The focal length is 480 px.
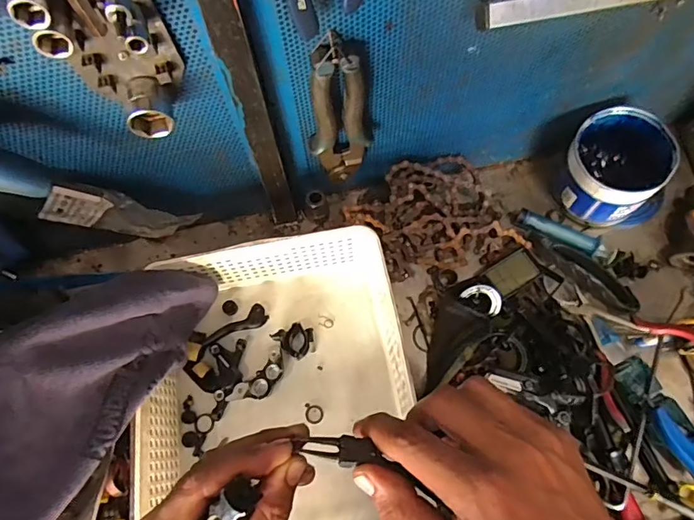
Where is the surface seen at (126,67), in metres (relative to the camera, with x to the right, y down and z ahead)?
(-0.157, -0.137, 0.342)

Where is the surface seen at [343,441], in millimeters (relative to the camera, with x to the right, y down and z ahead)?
(-2, 101, 268)

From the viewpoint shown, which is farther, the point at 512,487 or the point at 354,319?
the point at 354,319

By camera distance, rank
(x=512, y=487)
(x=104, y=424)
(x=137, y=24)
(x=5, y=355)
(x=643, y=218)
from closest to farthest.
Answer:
(x=512, y=487) < (x=137, y=24) < (x=5, y=355) < (x=104, y=424) < (x=643, y=218)

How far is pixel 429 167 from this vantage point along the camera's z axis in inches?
22.07

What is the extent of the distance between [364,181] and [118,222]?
0.904 feet

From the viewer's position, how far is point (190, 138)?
44.7 cm

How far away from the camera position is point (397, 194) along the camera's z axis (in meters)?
0.552

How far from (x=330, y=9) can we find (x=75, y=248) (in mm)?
431

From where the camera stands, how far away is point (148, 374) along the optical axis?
43.1 centimetres

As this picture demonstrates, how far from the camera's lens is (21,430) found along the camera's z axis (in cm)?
36.0

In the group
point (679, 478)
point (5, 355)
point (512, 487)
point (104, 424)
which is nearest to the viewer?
point (512, 487)

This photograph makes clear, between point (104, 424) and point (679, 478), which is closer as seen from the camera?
point (104, 424)

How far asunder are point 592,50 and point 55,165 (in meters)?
0.502

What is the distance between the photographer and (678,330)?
1.612 feet

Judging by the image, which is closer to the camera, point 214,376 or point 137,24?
point 137,24

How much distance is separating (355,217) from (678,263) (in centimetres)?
37.6

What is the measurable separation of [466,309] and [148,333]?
323mm

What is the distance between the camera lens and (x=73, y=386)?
1.257 feet

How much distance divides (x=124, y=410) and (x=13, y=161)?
0.695ft

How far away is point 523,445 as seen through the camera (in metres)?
0.236

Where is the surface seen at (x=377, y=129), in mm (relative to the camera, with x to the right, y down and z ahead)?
(31, -134, 493)

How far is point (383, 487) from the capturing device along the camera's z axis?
249 mm
